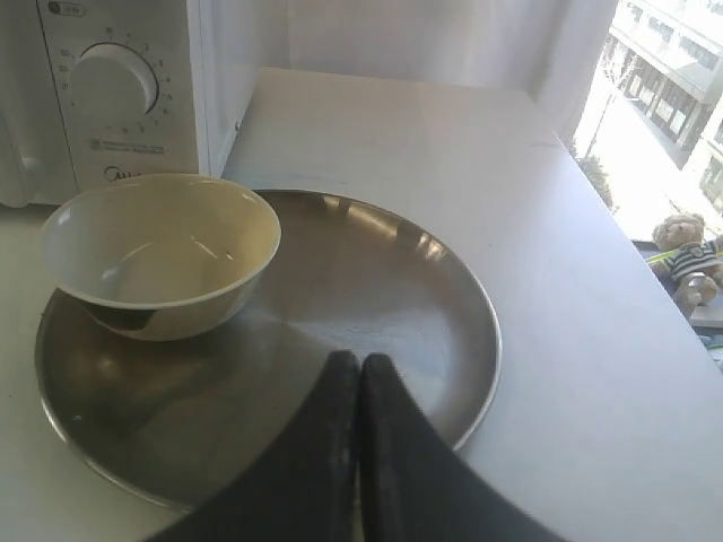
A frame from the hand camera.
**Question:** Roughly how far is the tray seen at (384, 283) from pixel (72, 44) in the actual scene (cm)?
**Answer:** 23 cm

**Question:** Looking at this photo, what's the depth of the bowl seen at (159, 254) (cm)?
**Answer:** 36 cm

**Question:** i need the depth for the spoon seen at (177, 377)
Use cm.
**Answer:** This photo doesn't show any spoon.

